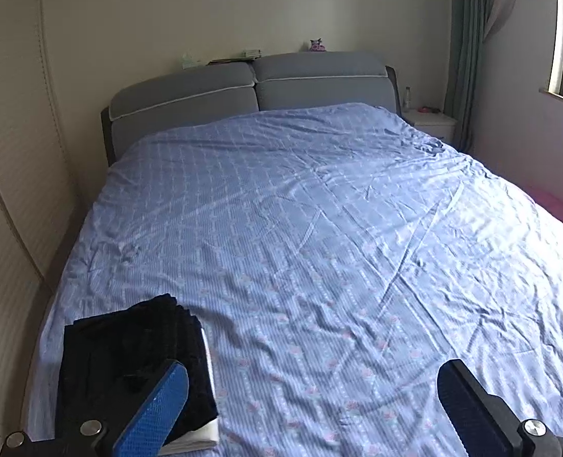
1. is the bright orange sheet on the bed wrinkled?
the sheet is wrinkled, but it's blue rather than orange.
2. What is the direct line distance between the bed at [341, 260] and point [281, 288]? Measure in millimeters.
161 millimeters
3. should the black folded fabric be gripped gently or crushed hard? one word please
gently
4. Find the distance between the grey headboard at [250, 86] and point [233, 247]. Measure in millimeters.
1339 millimeters
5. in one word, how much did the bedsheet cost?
unknown
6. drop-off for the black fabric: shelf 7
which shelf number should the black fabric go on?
it should go on shelf 7.
